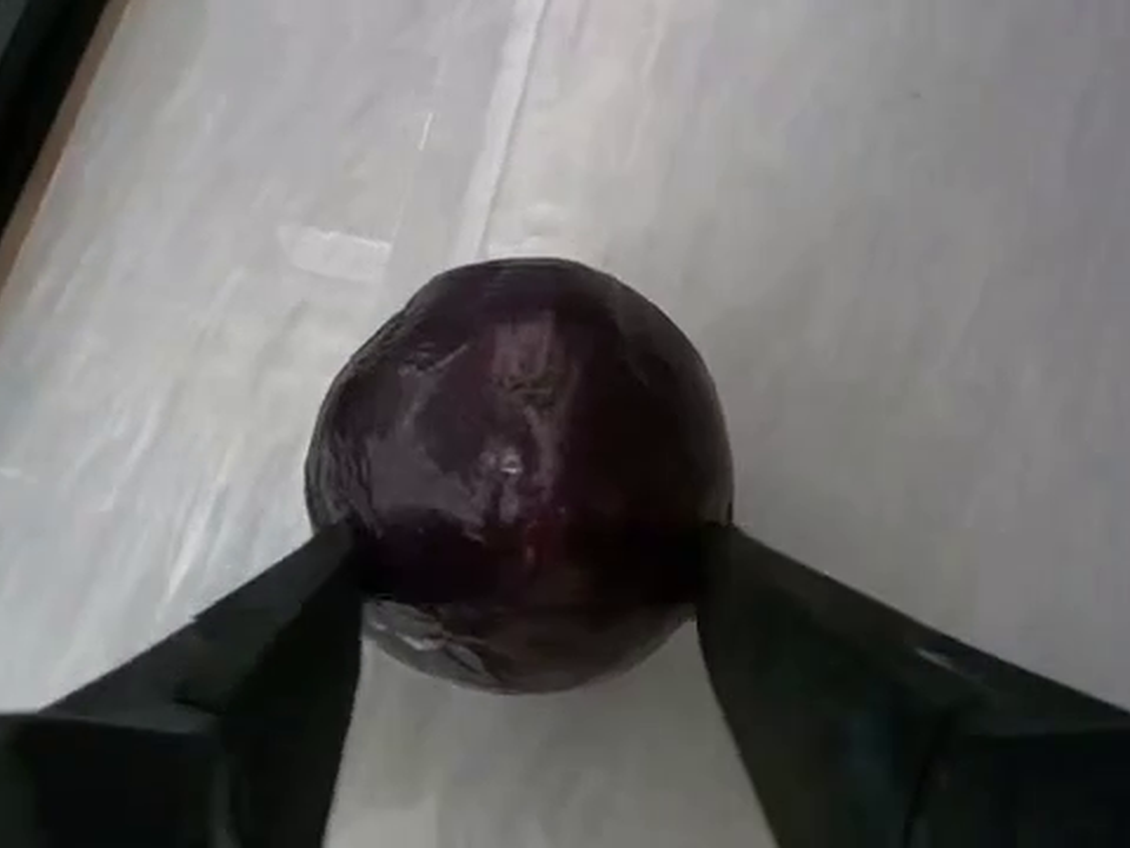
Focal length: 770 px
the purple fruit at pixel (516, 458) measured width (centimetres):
6.3
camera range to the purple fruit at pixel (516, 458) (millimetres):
96
